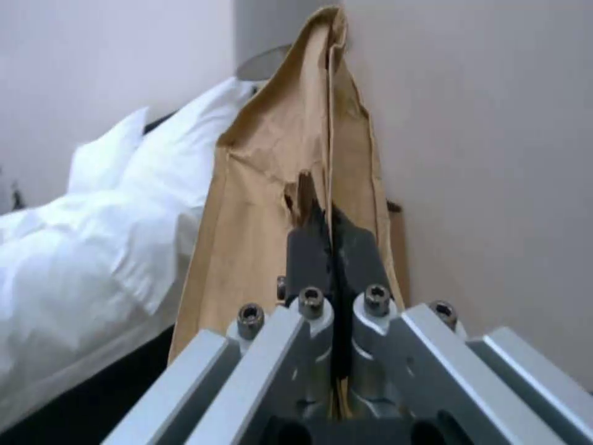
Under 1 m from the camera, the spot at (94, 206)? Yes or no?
yes
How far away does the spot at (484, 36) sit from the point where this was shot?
77.4 cm
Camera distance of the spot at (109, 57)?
156.4 cm
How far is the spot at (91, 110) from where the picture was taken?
170.7 cm
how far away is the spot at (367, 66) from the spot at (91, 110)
158.0 cm
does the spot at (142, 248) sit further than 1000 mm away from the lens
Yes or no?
no
